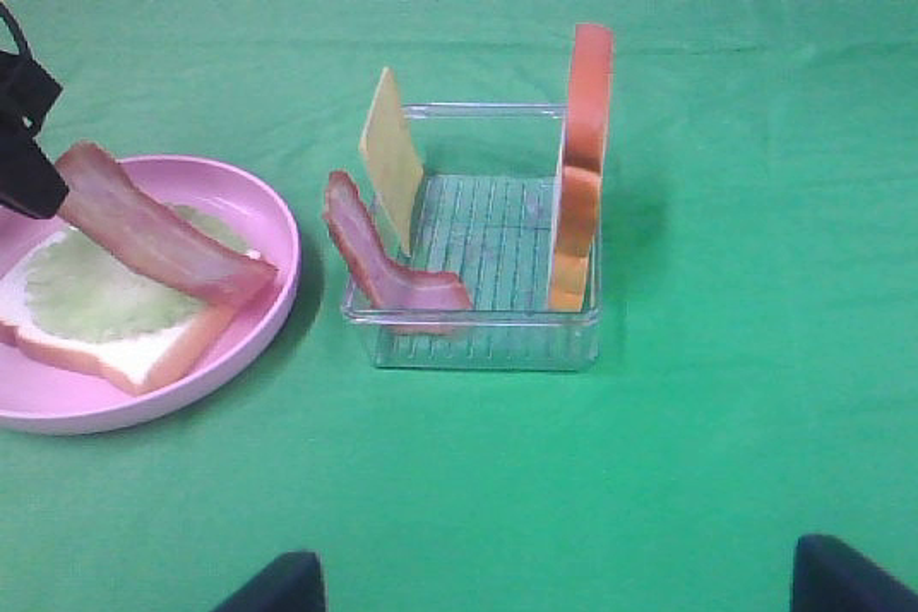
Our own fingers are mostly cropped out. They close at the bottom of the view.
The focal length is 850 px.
**How far ahead, along the approach direction, is the bacon at (134, 227) from the gripper fingers?**
I'd say 14.1 in.

**In this wrist-cam shot, is the bacon at (134, 227) on the left or the right side of the fingers?**
It's left for the bacon at (134, 227).

